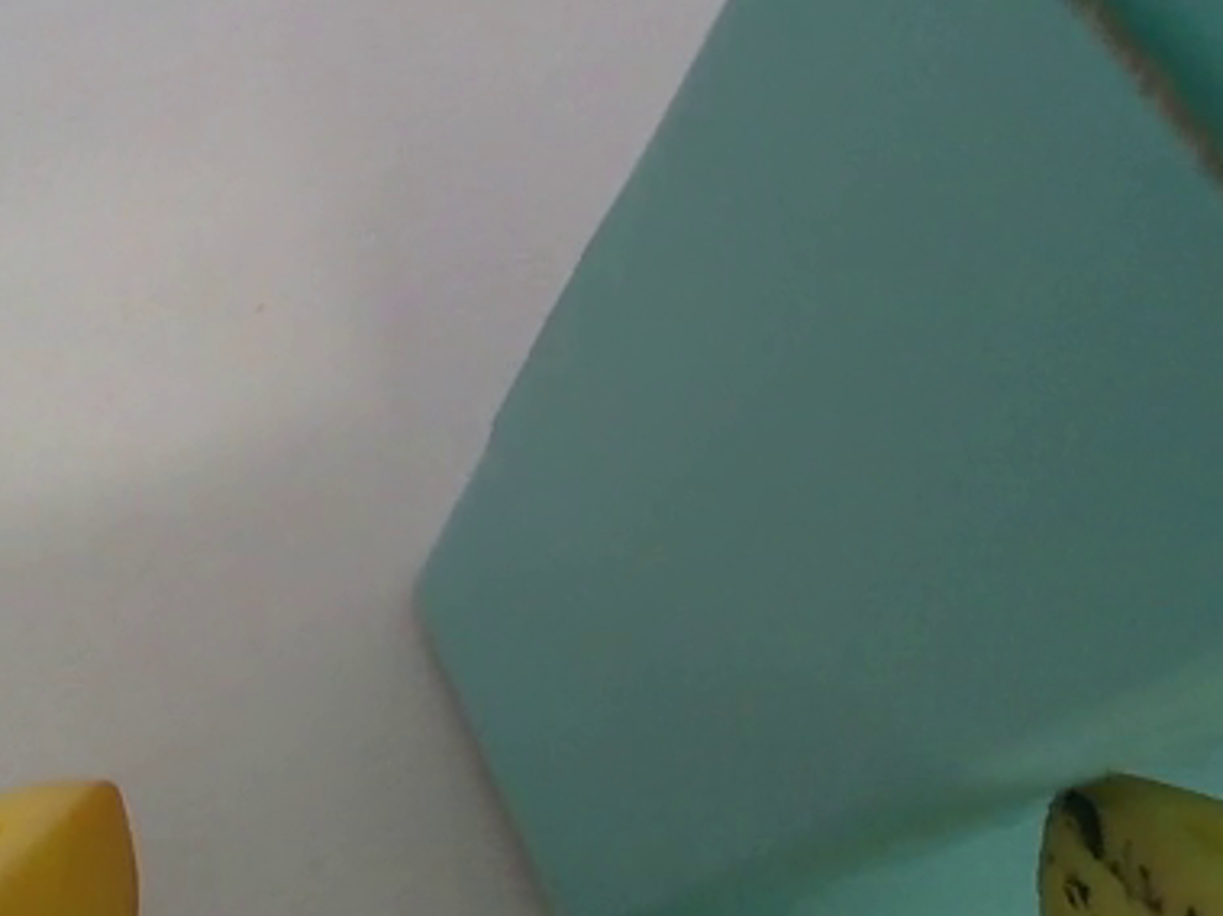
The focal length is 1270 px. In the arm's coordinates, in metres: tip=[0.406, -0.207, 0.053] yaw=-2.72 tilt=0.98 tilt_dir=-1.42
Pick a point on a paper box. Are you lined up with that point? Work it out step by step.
Paper box: at (1066, 311)
Spot straight below the gripper: (446, 889)
Error right in the image ~ 0.002 m
Error up in the image ~ 0.017 m
Image right, in the arm's axes = (cos(yaw), sin(yaw)) = (cos(-2.72), sin(-2.72)) = (-0.912, -0.409)
Image up, in the arm's axes = (-sin(yaw), cos(yaw)) = (0.409, -0.912)
Move = error right * image right + error up * image up = 0.002 * (-0.912, -0.409) + 0.017 * (0.409, -0.912) = (0.005, -0.016) m
Goal = tip + move = (0.406, -0.207) + (0.005, -0.016) = (0.411, -0.223) m
Distance to move = sqrt(0.005**2 + (-0.016)**2) = 0.017 m
Lined up (within 0.02 m)? 0.017 < 0.02, so yes
